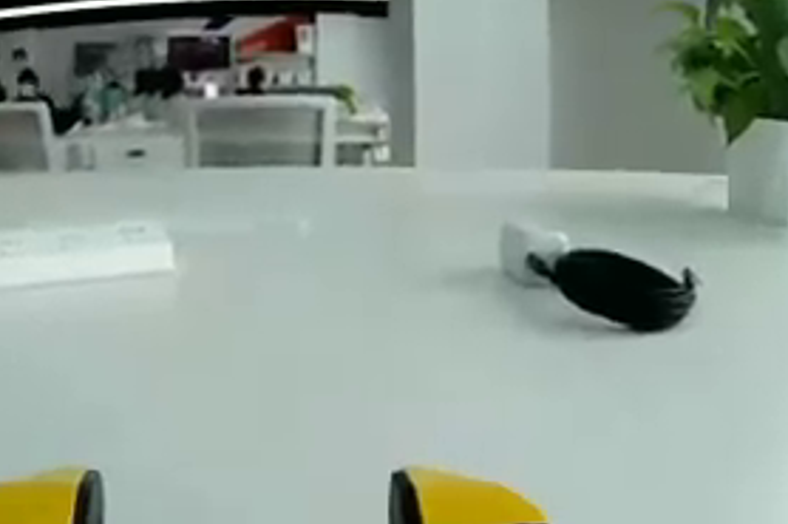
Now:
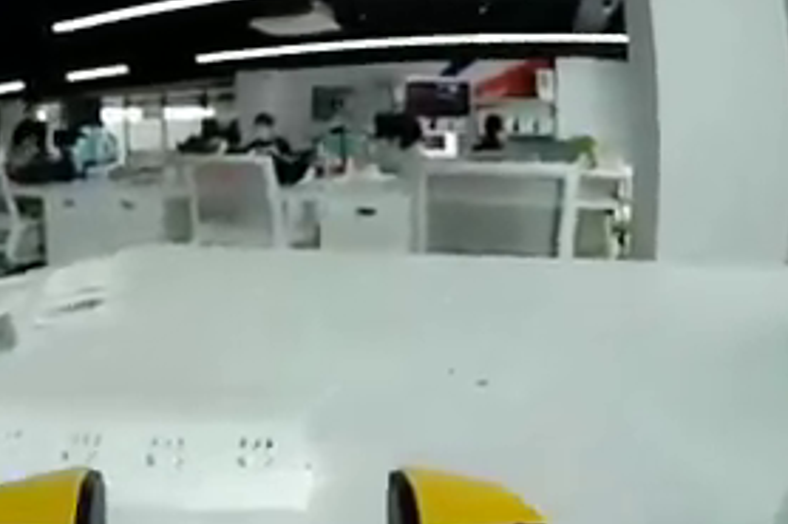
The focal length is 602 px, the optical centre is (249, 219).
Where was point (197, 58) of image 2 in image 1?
out of view
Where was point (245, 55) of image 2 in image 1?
[10, 13]
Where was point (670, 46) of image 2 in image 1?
[429, 3]
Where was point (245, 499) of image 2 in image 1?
[132, 271]
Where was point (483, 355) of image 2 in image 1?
[269, 211]
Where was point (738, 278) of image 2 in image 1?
[480, 175]
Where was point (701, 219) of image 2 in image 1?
[456, 154]
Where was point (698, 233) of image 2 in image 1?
[453, 167]
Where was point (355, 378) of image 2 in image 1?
[176, 225]
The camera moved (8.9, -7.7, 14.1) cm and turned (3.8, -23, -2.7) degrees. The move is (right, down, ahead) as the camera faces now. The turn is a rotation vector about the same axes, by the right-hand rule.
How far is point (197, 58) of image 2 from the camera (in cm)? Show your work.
Match in image 1: out of view, so can't triangulate
Depth ≈ 480.0 cm
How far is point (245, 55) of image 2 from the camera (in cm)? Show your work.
Match in image 1: (10, 13)
Lens distortion: too large to triangulate
Depth ≈ 480.8 cm
